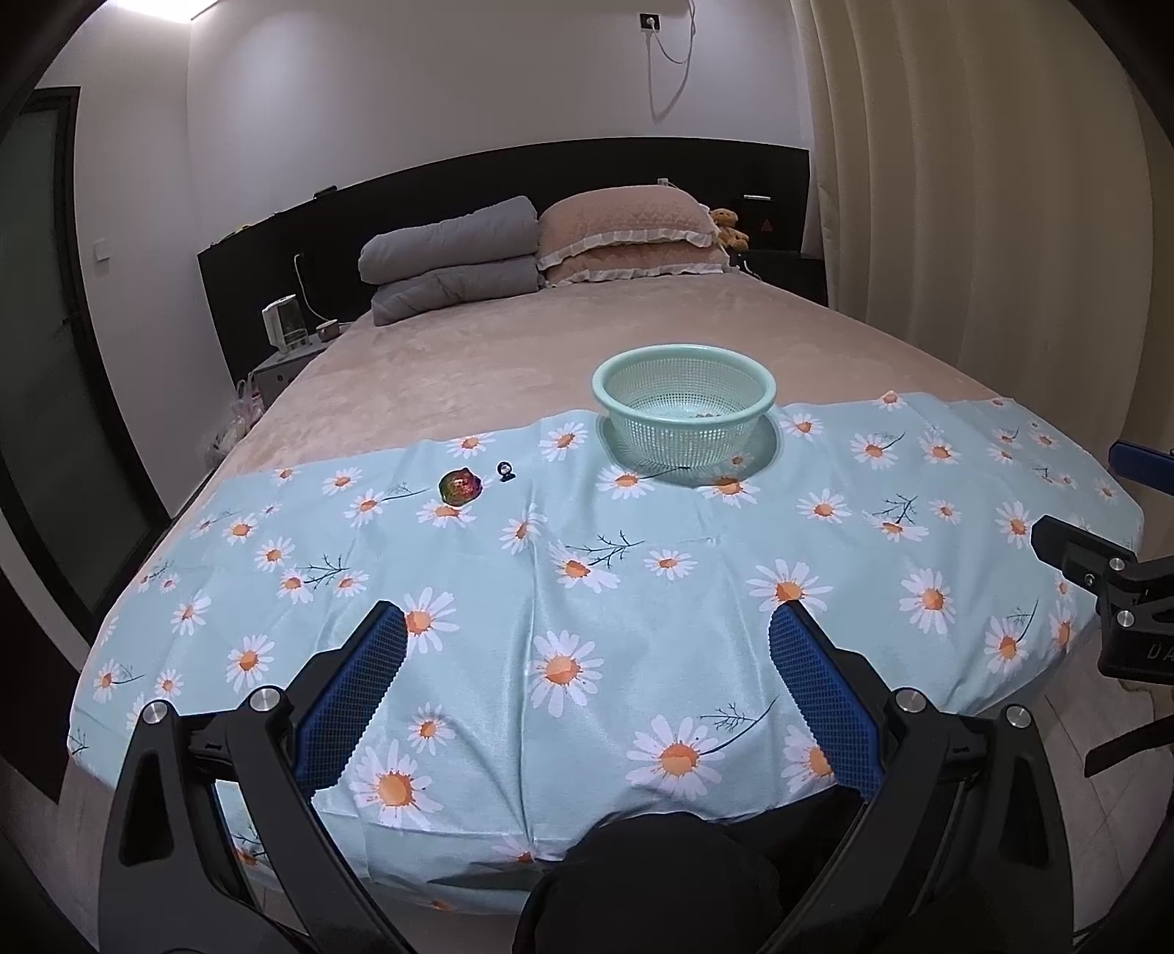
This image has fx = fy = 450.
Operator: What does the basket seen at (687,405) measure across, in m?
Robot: ~0.173 m
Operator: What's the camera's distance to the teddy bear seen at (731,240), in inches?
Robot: ~65.5 in
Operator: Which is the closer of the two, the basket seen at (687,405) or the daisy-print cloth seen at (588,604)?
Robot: the daisy-print cloth
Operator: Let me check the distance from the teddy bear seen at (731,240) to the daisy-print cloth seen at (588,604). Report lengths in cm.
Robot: ~184.0 cm
